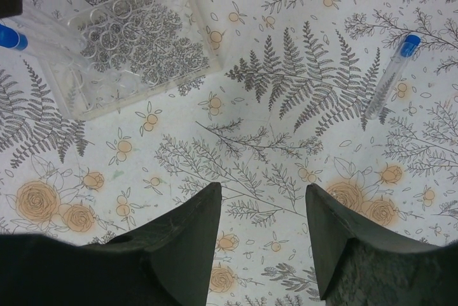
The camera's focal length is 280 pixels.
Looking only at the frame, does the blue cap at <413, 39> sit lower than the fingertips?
No.

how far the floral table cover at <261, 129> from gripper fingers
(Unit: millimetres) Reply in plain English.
The separation between the fingertips and the floral table cover at <261, 129> measures 119 millimetres.

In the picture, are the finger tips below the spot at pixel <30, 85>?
Yes.

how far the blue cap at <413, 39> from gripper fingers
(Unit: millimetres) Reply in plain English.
The separation between the fingertips and the blue cap at <413, 39> measures 207 millimetres.

